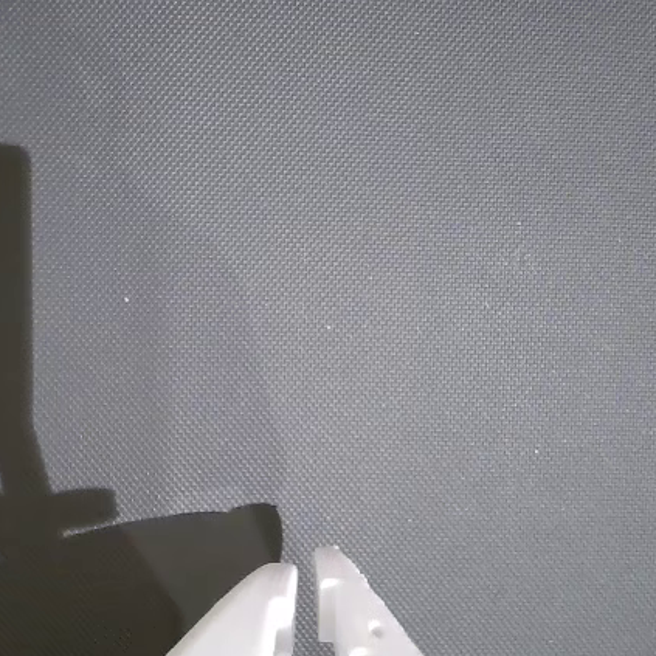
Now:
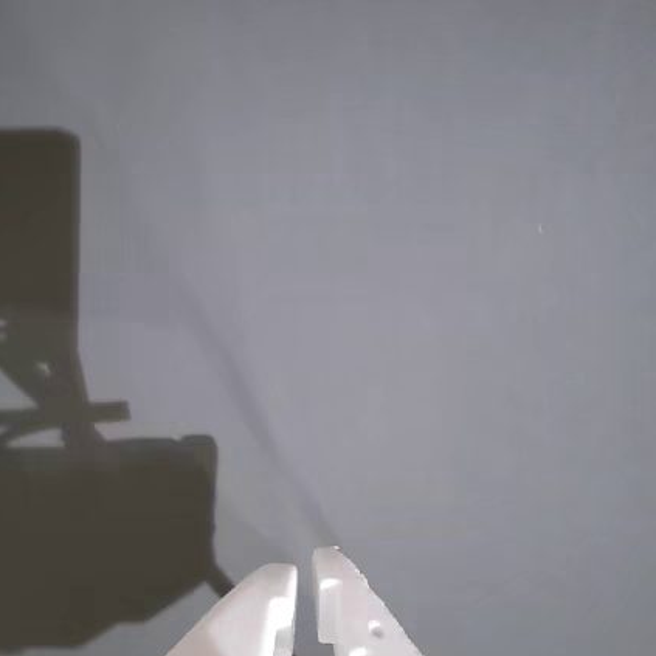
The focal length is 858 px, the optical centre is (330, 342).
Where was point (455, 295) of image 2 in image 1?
[387, 261]
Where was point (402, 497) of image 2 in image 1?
[267, 503]
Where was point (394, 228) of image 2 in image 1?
[333, 166]
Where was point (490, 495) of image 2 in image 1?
[379, 527]
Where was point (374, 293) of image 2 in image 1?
[290, 237]
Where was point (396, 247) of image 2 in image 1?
[329, 188]
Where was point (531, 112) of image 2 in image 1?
[521, 77]
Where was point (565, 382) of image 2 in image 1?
[501, 401]
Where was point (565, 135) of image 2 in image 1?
[555, 111]
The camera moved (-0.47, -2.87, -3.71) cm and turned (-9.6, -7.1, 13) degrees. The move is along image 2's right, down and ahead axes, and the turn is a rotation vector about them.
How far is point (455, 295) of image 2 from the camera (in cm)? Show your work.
In image 1: (387, 261)
Lens distortion: small
Corrected for the turn = (387, 261) rotated by (9.6, 7.1, -13) degrees = (461, 87)
Disparity in y = 87 - 295 = -208 px
Pixels from centre = 87 - 342 = -255 px
Depth = (focal length * move down - pixels from centre * move ahead) / disparity = (858 * (-2.87) - (-255) * (-3.71)) / (-208) = (-2462.46 - 946.05) / (-208) = -3408.51 / (-208) = 16.4 cm
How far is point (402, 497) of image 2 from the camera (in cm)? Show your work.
In image 1: (267, 503)
Lens distortion: small
Corrected for the turn = (267, 503) rotated by (9.6, 7.1, -13) degrees = (394, 356)
Disparity in y = 356 - 497 = -141 px
Pixels from centre = 356 - 342 = 14 px
Depth = (focal length * move down - pixels from centre * move ahead) / disparity = (858 * (-2.87) - 14 * (-3.71)) / (-141) = (-2462.46 - (-51.94)) / (-141) = -2410.52 / (-141) = 17.1 cm
